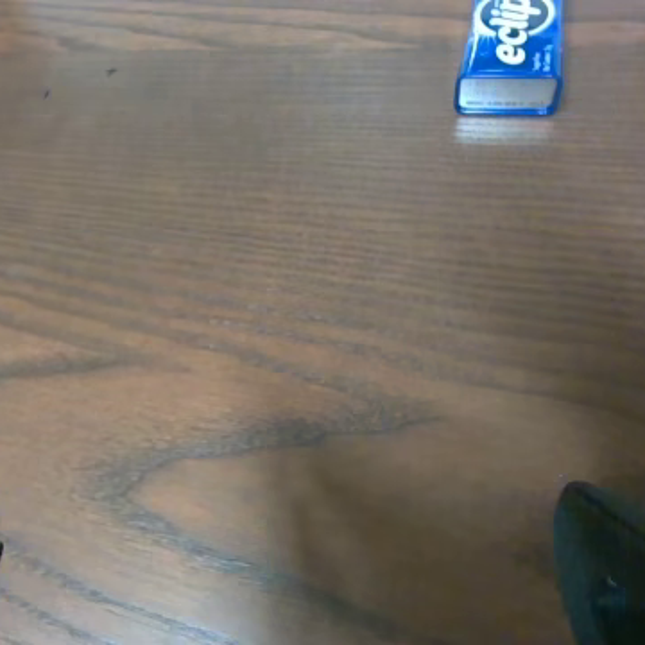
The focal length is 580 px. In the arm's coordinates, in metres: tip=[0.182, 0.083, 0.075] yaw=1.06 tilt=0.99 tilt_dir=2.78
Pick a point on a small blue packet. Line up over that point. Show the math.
Small blue packet: pixel (511, 65)
Going straight down, the gripper lands at: (327, 592)
Offset right in the picture ≈ 0.084 m
Offset up in the picture ≈ 0.182 m
Picture right, in the arm's axes = (cos(yaw), sin(yaw)) = (cos(1.06), sin(1.06)) = (0.489, 0.872)
Picture up, in the arm's axes = (-sin(yaw), cos(yaw)) = (-0.872, 0.489)
Move = offset right × picture right + offset up × picture up = 0.084 × (0.489, 0.872) + 0.182 × (-0.872, 0.489) = (-0.118, 0.162) m
New position = tip + move = (0.182, 0.083) + (-0.118, 0.162) = (0.064, 0.245) m
Distance to move = √((-0.118)² + 0.162²) = 0.200 m
Already lined up (within 0.02 m)? 0.200 ≥ 0.02, so no
